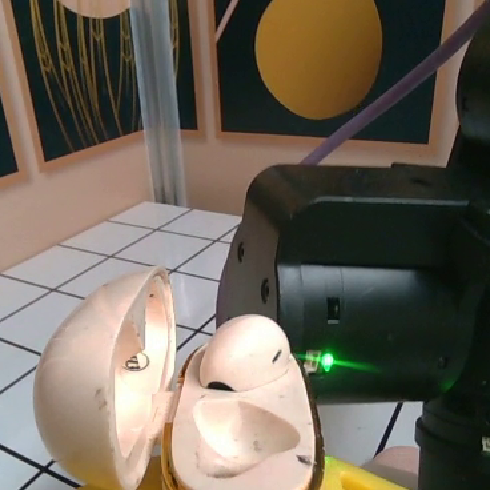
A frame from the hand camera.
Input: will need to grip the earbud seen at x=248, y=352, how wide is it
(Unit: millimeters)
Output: Around 15 mm, I'd say.
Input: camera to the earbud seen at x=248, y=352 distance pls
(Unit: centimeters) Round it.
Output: Somewhere near 9 cm.
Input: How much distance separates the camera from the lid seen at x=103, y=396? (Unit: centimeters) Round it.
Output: About 6 cm.
